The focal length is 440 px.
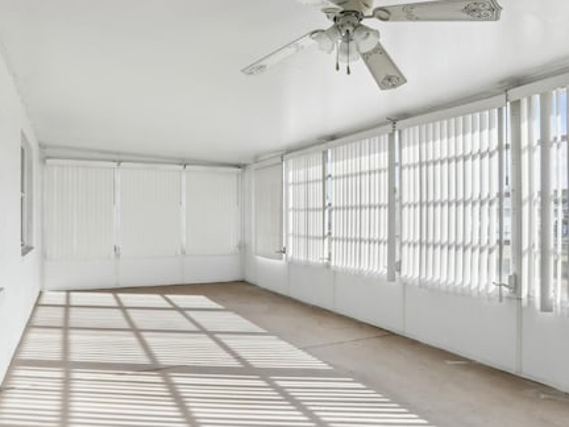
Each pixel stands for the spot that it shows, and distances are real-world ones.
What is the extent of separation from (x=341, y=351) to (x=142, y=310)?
10.7ft

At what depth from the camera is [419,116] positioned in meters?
5.09

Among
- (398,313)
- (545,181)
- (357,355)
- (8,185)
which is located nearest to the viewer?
(8,185)

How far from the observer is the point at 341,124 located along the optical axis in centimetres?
594

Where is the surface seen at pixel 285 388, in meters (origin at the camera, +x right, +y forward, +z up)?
(-0.01, 3.67, -1.46)

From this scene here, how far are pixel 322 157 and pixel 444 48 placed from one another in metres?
3.64

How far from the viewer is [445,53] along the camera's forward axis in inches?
136

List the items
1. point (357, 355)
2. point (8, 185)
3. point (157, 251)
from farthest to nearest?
point (157, 251)
point (357, 355)
point (8, 185)

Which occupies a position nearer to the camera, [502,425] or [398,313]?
[502,425]

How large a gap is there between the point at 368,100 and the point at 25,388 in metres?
4.19

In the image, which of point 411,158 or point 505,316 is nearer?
point 505,316

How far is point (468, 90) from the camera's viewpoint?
4.44 m

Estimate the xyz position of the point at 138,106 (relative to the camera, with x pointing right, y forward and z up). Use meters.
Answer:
(-1.66, 4.85, 1.22)

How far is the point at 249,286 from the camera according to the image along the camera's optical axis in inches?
353

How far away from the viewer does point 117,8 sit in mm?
2551

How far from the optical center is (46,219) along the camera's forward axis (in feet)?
24.9

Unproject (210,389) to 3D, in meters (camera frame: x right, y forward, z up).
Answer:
(-0.62, 3.57, -1.45)

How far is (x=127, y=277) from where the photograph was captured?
8423 mm

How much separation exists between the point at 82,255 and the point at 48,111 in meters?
3.66

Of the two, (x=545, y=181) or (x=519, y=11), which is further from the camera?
(x=545, y=181)

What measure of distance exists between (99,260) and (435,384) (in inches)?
254

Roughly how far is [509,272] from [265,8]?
126 inches

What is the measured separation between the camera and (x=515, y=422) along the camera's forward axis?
3.25 meters
